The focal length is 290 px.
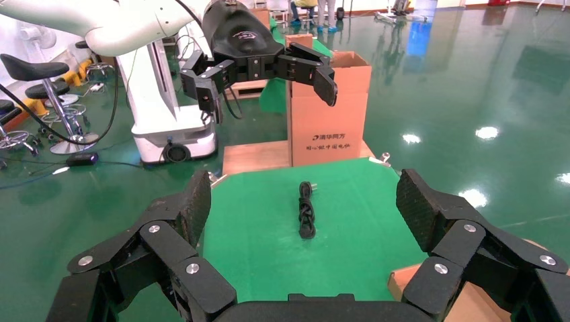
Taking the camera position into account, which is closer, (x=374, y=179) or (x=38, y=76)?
(x=374, y=179)

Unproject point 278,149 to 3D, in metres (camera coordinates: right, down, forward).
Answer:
(-0.057, -0.104, 2.054)

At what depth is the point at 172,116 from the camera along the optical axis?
198.9 centimetres

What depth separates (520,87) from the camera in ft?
8.910

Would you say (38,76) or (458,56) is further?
(458,56)

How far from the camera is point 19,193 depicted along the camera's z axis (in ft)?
6.017

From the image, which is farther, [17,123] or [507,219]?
[17,123]

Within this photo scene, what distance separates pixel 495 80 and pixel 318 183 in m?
2.908

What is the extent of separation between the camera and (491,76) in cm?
294.9

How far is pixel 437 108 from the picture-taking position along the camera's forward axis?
95.05 inches

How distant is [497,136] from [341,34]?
10.679ft

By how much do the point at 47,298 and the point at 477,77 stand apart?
370.7cm

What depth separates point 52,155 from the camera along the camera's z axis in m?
2.178

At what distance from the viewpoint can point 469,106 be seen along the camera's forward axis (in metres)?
2.408

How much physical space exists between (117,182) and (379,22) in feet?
16.761

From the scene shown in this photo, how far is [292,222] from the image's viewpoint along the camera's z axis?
2.512 feet

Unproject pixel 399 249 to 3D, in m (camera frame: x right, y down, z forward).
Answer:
(0.263, 0.200, 0.681)

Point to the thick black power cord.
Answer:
[306, 209]
